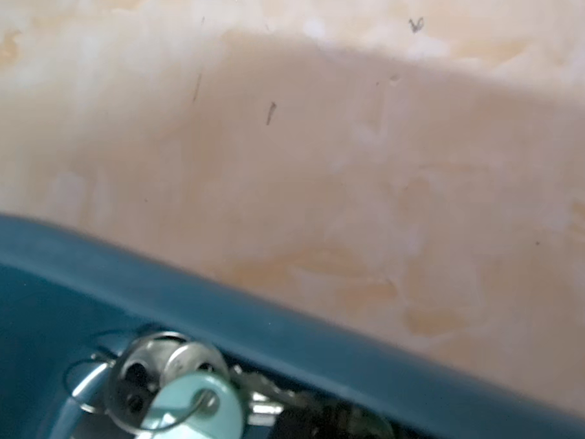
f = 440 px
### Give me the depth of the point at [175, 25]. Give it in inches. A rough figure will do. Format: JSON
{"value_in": 6}

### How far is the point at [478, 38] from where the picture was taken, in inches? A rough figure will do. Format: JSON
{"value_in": 4}

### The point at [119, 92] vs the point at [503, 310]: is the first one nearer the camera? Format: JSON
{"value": false}

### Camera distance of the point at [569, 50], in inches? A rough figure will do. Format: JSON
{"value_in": 4}

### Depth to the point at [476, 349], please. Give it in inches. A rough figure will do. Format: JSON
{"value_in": 4}

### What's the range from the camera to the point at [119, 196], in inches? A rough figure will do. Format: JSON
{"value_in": 5}

